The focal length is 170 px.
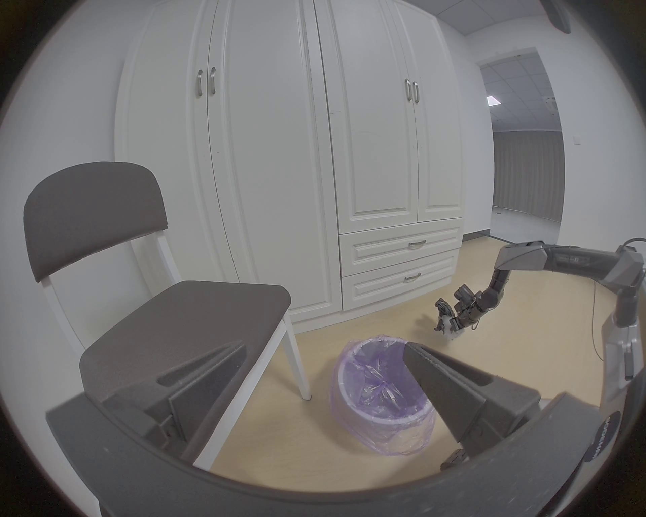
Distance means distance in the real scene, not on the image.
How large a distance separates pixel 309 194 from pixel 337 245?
8.69 inches

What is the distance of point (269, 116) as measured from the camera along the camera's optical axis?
448 millimetres

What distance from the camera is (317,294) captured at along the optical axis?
2.390ft

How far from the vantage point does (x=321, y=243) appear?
65.2 cm

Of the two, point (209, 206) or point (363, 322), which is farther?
point (363, 322)

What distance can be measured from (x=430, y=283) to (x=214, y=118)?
126.2 centimetres

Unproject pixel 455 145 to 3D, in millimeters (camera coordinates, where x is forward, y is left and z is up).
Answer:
(654, -683, 584)

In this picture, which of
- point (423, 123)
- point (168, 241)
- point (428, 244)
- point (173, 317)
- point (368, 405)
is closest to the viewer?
point (173, 317)

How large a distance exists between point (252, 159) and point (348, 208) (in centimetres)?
37.4

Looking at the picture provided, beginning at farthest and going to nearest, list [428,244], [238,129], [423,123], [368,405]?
[428,244] > [423,123] > [238,129] > [368,405]

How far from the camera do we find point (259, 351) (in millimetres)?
218

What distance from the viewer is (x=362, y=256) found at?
2.352 feet

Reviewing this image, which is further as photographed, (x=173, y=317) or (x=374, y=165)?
(x=374, y=165)

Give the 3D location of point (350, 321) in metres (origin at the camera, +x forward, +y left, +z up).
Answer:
(0.840, -0.140, -0.311)

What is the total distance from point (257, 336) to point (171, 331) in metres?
0.16

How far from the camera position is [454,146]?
65.4 cm

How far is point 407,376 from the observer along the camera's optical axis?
0.37m

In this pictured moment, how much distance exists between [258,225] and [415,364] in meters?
0.58

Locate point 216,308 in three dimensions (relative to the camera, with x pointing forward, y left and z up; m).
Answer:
(0.287, 0.197, -0.092)

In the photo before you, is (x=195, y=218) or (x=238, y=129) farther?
(x=195, y=218)

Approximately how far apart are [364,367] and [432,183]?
2.661 feet

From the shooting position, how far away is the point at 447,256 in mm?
889

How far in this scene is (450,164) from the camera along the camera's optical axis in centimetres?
68.5
